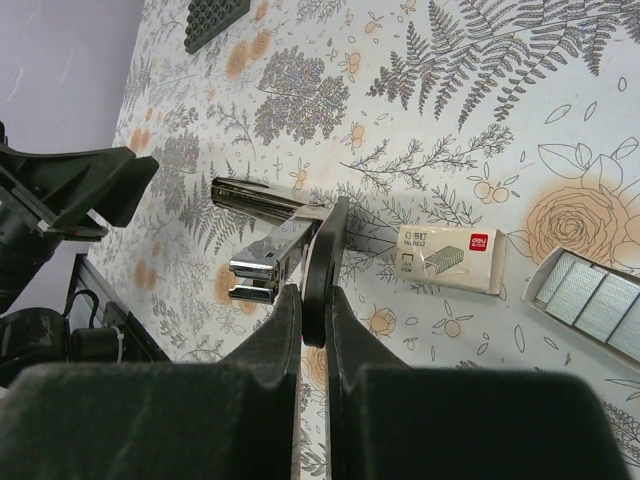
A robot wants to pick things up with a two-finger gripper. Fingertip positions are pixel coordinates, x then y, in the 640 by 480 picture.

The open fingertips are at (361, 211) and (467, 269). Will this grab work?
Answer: No

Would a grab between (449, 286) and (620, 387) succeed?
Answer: No

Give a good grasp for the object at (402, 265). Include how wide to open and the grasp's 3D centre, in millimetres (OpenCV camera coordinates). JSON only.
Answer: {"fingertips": [[446, 306], [458, 209]], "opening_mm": 53, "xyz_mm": [72, 7, 214]}

